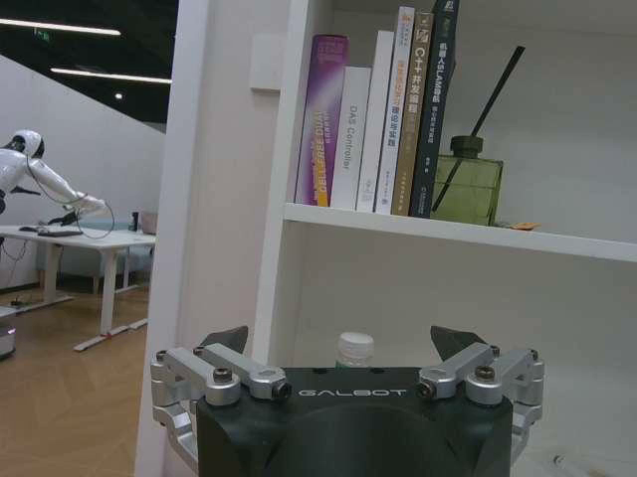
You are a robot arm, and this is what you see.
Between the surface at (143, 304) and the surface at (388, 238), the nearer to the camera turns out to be the surface at (388, 238).
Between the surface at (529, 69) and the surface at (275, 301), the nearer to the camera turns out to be the surface at (275, 301).
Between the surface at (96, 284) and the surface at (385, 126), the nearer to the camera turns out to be the surface at (385, 126).
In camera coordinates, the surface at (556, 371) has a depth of 0.633m.
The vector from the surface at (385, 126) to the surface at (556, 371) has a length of 0.497m.
